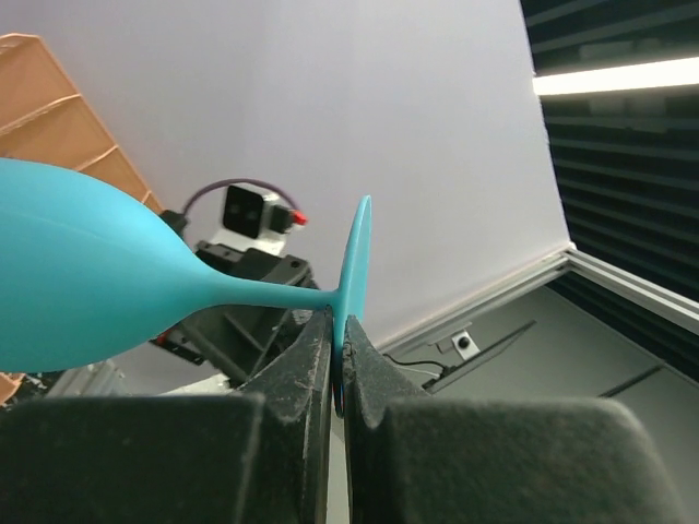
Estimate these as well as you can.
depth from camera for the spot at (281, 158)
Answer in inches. ~28.3 in.
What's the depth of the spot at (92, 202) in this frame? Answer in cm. ~13.6 cm.
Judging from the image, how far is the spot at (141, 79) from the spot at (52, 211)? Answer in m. ~0.628 m.
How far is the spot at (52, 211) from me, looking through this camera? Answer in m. ~0.128 m.
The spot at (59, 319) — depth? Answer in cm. ~12.7 cm.
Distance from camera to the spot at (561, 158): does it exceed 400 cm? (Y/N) N.
